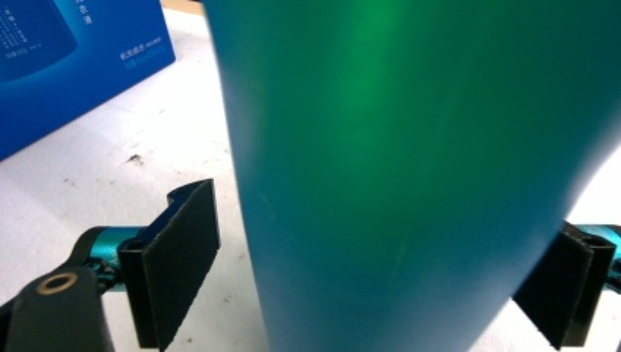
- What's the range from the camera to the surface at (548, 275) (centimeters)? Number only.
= 7.2
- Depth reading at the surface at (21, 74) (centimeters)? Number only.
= 21.6
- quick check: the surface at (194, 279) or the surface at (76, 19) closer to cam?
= surface at (194, 279)
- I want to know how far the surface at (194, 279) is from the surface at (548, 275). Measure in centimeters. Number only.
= 8.8
